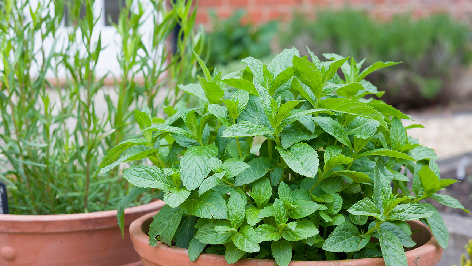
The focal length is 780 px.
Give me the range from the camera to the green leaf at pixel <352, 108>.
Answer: 0.826 meters
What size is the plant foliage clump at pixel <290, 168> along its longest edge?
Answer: 0.381 meters
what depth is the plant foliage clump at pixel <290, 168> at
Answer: 0.829 meters
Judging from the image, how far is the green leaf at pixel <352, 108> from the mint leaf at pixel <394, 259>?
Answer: 0.165 meters
